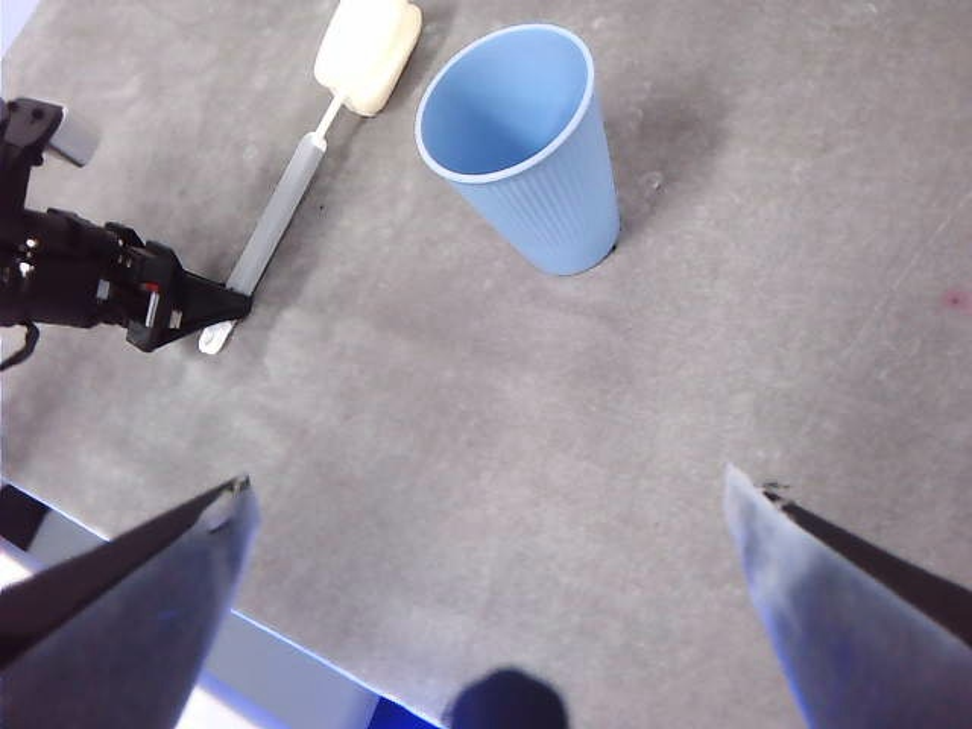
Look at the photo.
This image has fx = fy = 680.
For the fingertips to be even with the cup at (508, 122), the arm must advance 0.257m.
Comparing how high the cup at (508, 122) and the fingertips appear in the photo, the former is higher.
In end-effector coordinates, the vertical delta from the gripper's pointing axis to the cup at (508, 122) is 0.060m up.
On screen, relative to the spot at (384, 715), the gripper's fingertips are higher.
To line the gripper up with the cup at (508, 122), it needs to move 0.006m to the right.
